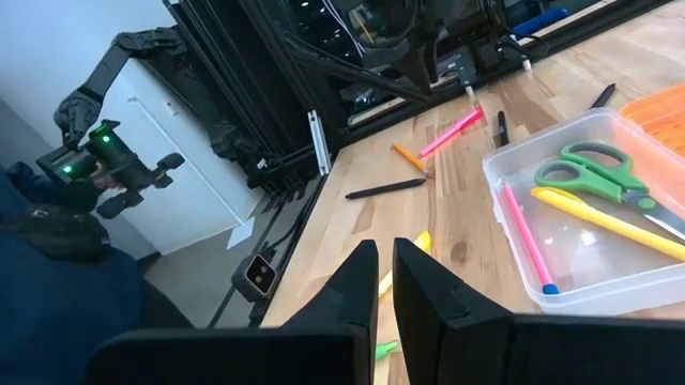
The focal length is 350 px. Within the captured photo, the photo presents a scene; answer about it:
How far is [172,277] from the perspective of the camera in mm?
3272

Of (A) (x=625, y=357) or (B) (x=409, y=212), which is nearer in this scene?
(A) (x=625, y=357)

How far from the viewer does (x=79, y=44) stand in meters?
2.769

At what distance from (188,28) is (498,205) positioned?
306.0 cm

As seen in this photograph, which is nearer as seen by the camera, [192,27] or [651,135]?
[651,135]

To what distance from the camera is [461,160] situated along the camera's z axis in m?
0.491

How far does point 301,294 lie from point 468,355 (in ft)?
1.320

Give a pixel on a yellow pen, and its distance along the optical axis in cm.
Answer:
[610,218], 27.2 cm

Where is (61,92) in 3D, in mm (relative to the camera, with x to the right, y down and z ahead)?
(-2481, -871, 2945)

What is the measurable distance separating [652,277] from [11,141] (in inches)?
176.87

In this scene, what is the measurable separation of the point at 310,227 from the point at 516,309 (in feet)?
1.176

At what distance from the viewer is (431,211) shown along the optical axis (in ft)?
1.411

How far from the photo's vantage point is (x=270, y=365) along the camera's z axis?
3.5 centimetres

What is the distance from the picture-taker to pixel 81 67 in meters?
2.845

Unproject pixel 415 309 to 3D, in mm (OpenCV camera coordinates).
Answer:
(14, 25, 73)

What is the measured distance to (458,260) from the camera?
0.343m

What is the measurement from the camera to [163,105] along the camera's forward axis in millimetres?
3002

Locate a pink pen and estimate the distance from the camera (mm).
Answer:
(526, 235), 311 mm

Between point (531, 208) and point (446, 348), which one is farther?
point (531, 208)
